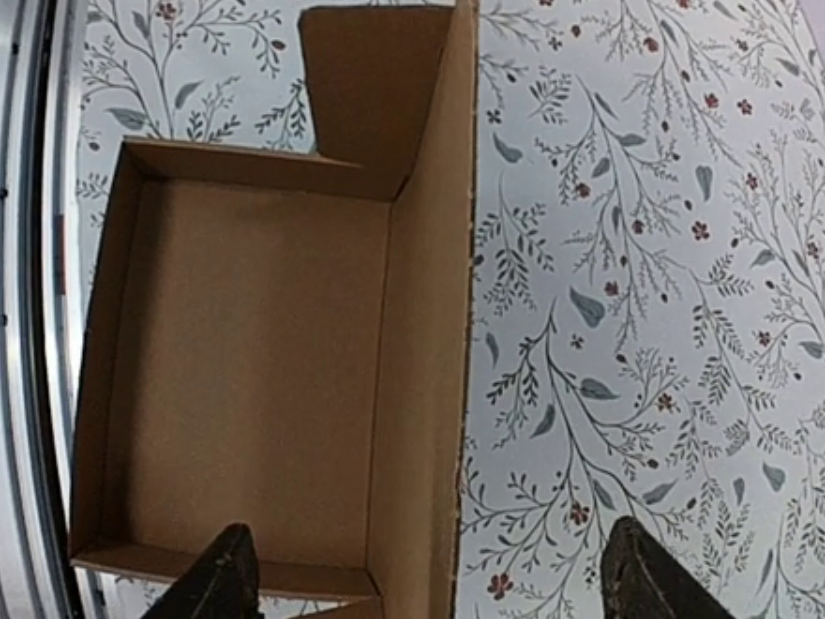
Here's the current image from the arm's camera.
fingertips—the box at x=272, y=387 distance? Use a full sentence. Answer: Measured at the fingertips, my distance to the box is 32.4 cm.
